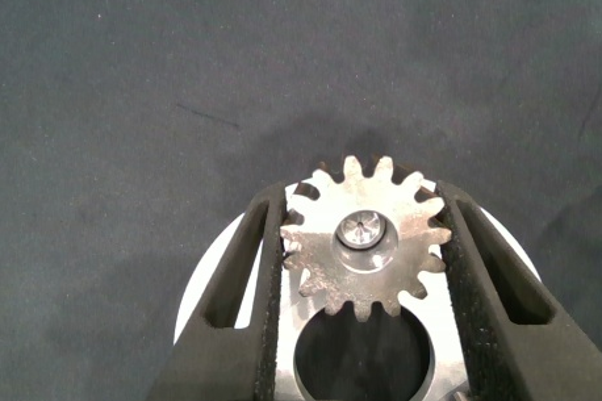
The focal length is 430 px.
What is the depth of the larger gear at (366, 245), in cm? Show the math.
True span ≈ 3.5 cm
Endpoints: (366, 178), (366, 320)
Span in pixels = 320 - 178 = 142 px
Depth = focal length · true span / span in pixels = 430 · 3.5 / 142 = 10.6 cm
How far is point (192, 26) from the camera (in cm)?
15.0
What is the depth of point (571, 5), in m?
0.147
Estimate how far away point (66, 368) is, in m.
0.164
